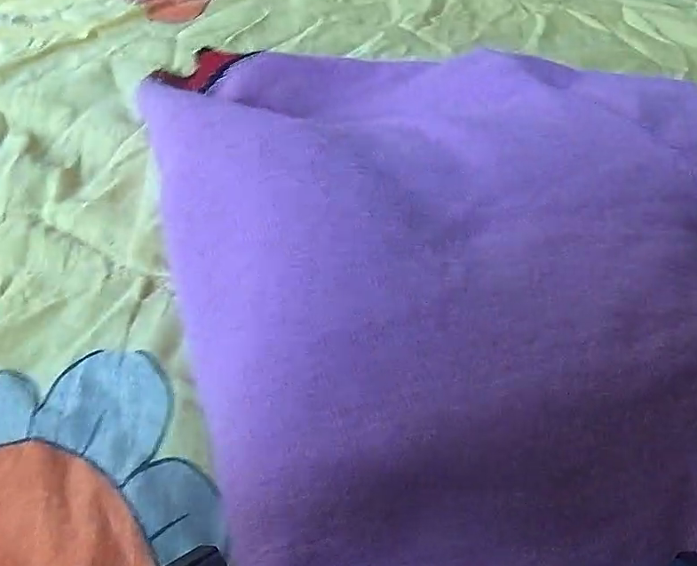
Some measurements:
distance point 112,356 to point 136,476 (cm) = 4.2
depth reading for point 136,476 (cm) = 15.9
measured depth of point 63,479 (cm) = 15.7
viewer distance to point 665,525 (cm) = 12.6
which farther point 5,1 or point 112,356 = point 5,1
